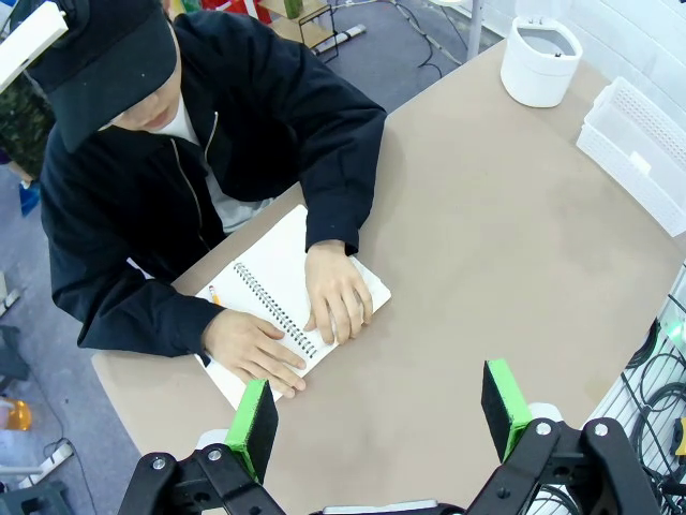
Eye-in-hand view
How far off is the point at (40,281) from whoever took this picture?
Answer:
160.0 cm, roughly.
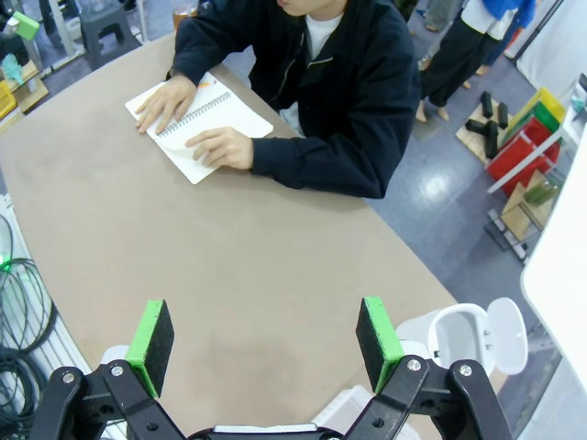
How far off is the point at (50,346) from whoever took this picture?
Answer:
56.5 cm, roughly.
